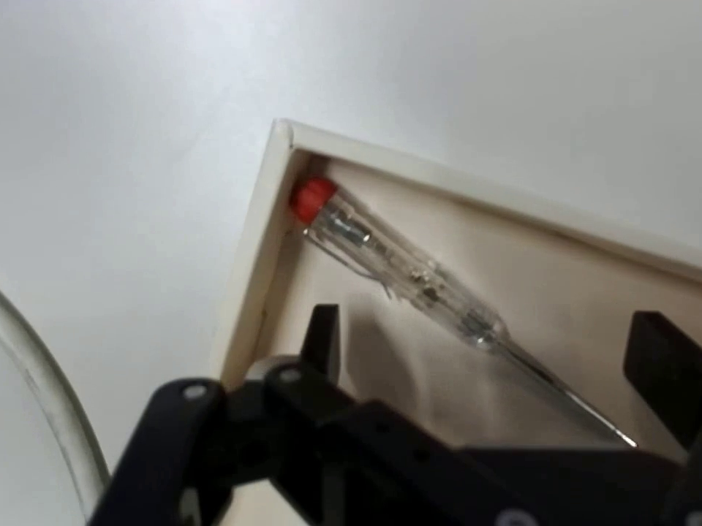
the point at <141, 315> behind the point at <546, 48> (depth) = 1.1 inches.
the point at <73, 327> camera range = 7.8 inches.
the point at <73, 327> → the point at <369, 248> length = 4.4 inches.
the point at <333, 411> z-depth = 3.9 inches.
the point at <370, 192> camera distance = 6.8 inches.
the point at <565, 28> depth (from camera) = 6.4 inches.
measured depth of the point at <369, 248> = 6.7 inches.
